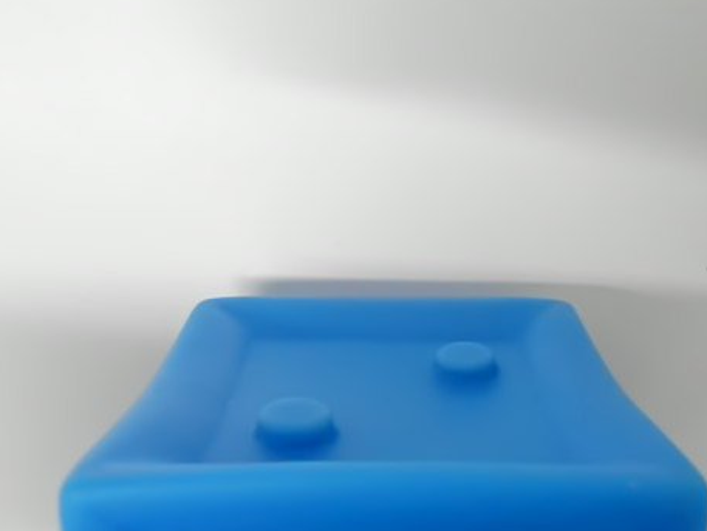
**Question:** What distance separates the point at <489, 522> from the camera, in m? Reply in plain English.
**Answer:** The distance from the camera to the point at <489, 522> is 0.068 meters.

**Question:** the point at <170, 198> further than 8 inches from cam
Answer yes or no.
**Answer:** No.

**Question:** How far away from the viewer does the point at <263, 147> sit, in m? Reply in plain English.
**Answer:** From the lens, the point at <263, 147> is about 0.117 meters away.

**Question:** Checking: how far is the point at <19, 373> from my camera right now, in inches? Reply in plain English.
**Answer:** Along the camera's viewing axis, the point at <19, 373> is 5.1 inches out.

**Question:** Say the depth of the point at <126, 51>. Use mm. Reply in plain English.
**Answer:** The range from the camera to the point at <126, 51> is 115 millimeters.

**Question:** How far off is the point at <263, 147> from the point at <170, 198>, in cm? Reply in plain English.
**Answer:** A straight line from the point at <170, 198> to the point at <263, 147> would be 1.6 centimeters long.

